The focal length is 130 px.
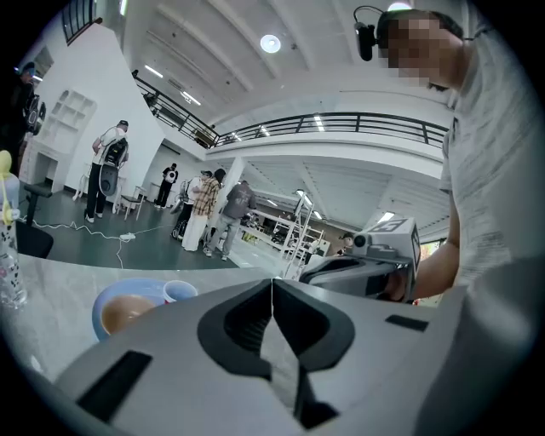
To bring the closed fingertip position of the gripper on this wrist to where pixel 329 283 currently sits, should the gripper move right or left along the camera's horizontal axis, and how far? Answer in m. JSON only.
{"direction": "right", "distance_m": 0.040}

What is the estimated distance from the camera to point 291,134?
87.85 inches

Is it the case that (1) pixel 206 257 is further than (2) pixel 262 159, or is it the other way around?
(2) pixel 262 159

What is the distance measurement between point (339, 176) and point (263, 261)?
2590mm

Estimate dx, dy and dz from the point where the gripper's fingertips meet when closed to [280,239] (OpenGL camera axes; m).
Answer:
(0.142, -0.346, -2.097)

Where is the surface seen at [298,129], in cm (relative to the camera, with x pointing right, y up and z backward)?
(58.6, 192.6, -250.4)

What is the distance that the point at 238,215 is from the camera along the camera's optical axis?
2.373m

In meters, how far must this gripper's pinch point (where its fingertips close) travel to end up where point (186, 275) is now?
0.472

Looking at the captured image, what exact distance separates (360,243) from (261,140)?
305.1 cm

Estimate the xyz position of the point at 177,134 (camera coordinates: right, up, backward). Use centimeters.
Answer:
(-316.0, 277.7, -330.1)

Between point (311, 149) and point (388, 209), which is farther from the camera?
point (388, 209)

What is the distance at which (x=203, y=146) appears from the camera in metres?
4.210

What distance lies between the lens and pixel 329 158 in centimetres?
187.4

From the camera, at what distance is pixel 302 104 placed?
342.5 centimetres

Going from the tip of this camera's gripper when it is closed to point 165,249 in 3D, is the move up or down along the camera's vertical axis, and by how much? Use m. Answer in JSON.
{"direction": "down", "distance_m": 0.492}

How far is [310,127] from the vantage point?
2.388 m

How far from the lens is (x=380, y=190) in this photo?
2388 millimetres

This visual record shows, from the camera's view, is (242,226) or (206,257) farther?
(242,226)

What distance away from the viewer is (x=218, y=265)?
2.154m

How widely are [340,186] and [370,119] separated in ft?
5.716

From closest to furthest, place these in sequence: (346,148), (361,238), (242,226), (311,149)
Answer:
(361,238)
(346,148)
(311,149)
(242,226)

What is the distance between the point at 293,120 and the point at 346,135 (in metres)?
1.653

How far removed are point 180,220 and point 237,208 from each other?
1.255 m

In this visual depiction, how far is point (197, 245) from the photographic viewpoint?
2261 mm

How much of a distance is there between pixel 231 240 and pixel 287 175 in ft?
8.253

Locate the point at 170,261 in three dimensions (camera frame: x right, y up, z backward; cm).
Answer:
(-148.9, -66.6, -155.5)

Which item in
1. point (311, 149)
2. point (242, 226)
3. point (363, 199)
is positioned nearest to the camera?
point (311, 149)
